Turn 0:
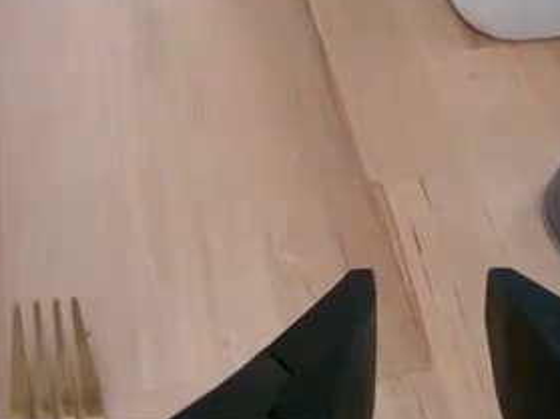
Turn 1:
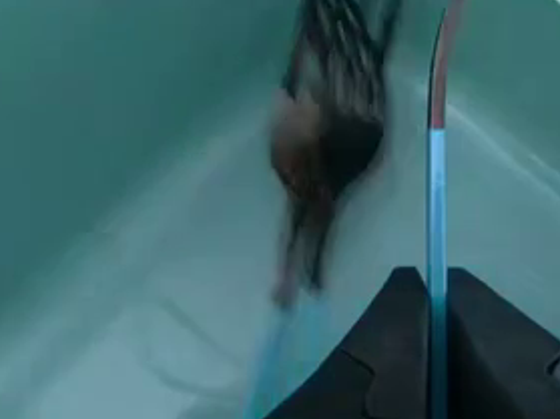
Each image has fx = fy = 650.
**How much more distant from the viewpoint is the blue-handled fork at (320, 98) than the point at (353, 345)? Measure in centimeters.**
approx. 11.0 cm

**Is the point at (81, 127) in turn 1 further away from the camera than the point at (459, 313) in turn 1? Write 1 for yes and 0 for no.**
1

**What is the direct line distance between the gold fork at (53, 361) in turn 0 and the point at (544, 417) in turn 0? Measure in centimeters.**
approx. 15.6 cm

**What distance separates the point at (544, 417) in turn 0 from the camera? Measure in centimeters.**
approx. 7.9 cm

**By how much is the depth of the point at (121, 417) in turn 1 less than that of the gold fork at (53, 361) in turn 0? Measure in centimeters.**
2.9 cm

